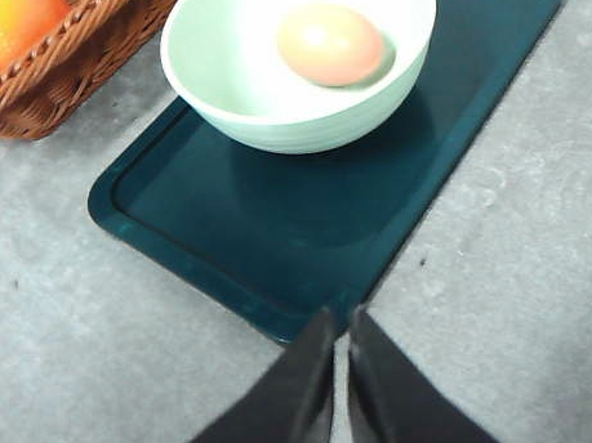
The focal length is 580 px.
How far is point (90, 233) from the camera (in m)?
0.310
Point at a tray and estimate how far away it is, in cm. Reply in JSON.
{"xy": [281, 237], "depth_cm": 28.5}
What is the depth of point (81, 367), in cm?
27.0
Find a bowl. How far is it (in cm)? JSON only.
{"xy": [223, 66], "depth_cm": 31.9}
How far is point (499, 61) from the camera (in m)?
0.318
